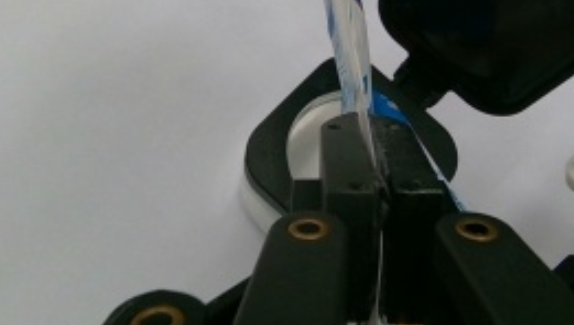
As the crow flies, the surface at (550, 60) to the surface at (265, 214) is 153 millimeters.
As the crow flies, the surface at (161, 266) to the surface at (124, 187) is 46 millimeters.
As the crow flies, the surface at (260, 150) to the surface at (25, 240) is 139 millimeters.
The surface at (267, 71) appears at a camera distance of 286 millimeters.
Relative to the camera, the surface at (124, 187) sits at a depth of 257 millimeters.
